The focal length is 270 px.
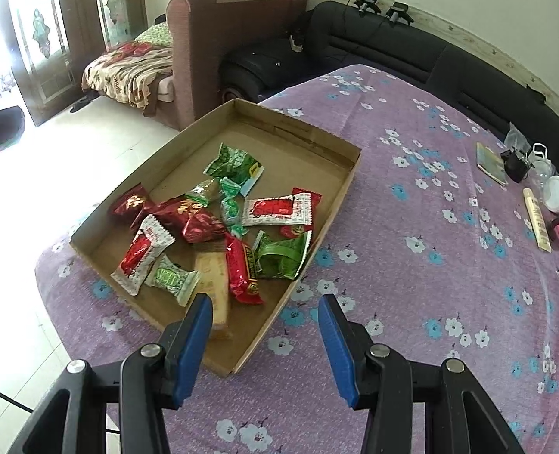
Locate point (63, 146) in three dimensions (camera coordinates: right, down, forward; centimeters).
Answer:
(-164.0, -63.1, 146.0)

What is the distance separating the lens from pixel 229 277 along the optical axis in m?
0.225

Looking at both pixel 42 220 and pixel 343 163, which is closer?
pixel 343 163

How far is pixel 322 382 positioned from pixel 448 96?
1452mm

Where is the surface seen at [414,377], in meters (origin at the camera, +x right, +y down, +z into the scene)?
(0.041, 0.045, 0.063)

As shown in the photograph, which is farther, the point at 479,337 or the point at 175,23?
the point at 175,23

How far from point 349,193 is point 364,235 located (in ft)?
0.209

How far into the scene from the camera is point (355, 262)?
26.8 centimetres

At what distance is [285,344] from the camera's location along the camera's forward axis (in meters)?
0.213

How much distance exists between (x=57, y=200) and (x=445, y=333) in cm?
179.1

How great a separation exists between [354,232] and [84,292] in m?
0.297

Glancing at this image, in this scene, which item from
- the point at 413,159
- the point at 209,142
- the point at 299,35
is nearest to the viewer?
the point at 209,142

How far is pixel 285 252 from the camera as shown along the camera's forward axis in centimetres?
22.8

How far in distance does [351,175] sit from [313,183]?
50 millimetres

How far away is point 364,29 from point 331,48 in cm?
23.5

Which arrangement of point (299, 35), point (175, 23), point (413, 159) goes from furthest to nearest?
point (299, 35)
point (175, 23)
point (413, 159)

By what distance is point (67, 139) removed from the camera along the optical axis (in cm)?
150.5

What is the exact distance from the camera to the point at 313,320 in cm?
22.9

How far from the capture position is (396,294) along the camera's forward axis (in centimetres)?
25.1

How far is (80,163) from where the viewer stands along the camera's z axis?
1359 millimetres

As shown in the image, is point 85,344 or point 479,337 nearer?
point 85,344

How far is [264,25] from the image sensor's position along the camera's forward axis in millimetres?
1180

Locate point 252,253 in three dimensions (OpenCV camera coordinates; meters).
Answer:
(-0.024, 0.024, 0.239)
